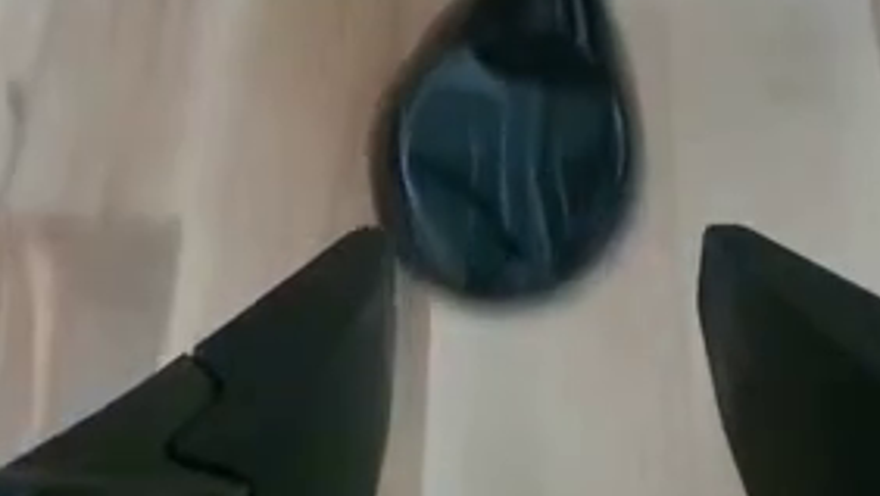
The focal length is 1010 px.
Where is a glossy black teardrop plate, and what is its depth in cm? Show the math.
Position in the image: (507, 157)
Edge pixels: (372, 139), (624, 66)
Apparent span = sqrt((624 - 372)**2 + (139 - 66)**2) = 262 px
Actual span ~ 5.0 cm
Depth = focal length * actual span / apparent span = 1010 * 5.0 / 262 = 19.3 cm
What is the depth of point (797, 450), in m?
0.083
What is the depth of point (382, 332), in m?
0.094
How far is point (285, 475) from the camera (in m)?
0.065
